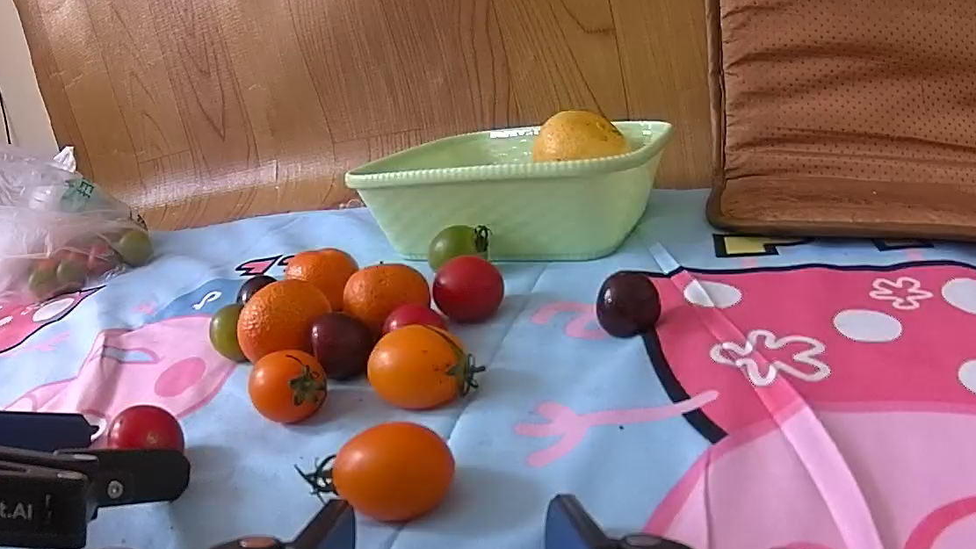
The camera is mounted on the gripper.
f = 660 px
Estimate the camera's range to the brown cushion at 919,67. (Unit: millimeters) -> Roughly 334 mm.
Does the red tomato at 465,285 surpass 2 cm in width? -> yep
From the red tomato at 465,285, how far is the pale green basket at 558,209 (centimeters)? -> 7.1 cm or so.
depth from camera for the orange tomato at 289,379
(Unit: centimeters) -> Approximately 22.8 cm.
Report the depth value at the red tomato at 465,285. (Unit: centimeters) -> Somewhere near 27.4 cm.
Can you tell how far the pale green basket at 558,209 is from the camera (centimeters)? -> I'd say 30.8 cm.
